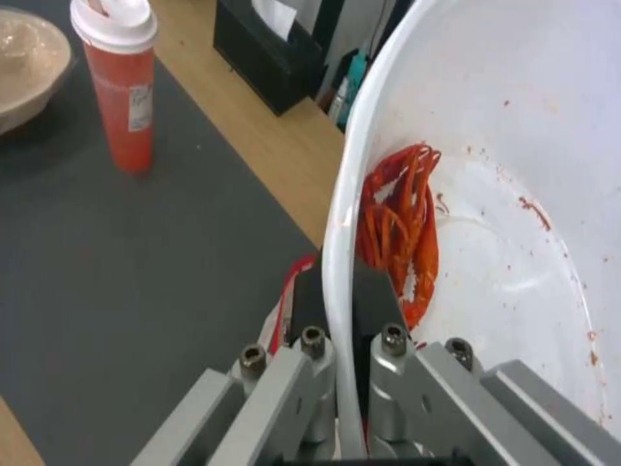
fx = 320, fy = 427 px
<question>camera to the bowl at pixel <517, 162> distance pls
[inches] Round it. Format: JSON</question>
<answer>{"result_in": 8}</answer>
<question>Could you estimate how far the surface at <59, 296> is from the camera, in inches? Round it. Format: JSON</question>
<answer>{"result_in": 15}</answer>
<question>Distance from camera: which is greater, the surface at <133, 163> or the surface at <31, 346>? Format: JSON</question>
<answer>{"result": "surface at <133, 163>"}</answer>
